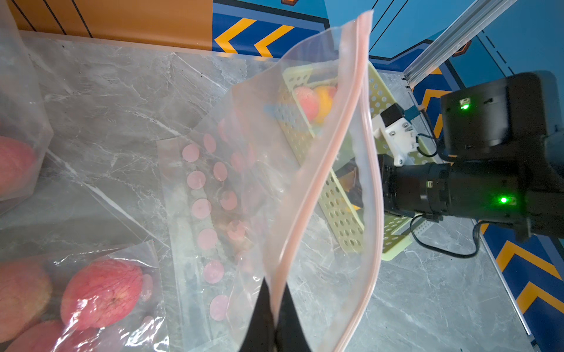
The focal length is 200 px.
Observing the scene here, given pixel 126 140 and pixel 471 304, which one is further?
pixel 471 304

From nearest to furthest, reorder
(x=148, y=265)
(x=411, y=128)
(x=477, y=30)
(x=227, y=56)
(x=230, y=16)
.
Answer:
1. (x=148, y=265)
2. (x=411, y=128)
3. (x=230, y=16)
4. (x=227, y=56)
5. (x=477, y=30)

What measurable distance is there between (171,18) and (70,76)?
18.0 centimetres

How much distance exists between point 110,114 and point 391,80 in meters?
0.67

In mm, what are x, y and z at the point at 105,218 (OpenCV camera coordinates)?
(-213, 54, 247)

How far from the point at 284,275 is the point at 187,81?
1.197ft

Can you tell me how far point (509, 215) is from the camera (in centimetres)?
17.1

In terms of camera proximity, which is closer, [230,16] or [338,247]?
[338,247]

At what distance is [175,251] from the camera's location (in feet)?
0.84

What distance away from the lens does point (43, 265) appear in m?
0.19

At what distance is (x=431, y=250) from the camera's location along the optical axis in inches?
14.94

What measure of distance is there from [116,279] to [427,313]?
454mm

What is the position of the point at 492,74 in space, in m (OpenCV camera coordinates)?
(0.508, -0.216, 0.462)

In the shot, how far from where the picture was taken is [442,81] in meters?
0.55

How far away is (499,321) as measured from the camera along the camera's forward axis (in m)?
0.37

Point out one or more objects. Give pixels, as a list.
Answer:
- zip-top bag (305, 152)

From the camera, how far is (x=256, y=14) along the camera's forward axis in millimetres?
374

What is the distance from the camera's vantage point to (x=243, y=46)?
1.398 ft
